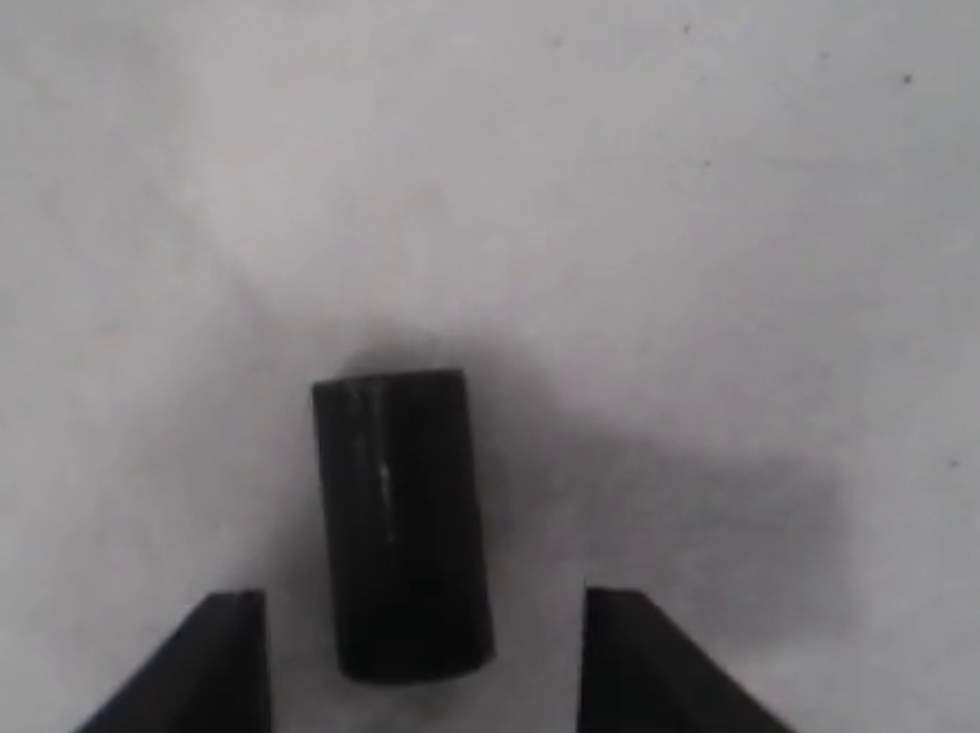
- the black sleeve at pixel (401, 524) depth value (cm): 11.1
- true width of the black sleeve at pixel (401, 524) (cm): 1.7
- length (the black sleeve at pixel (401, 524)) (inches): 1.3
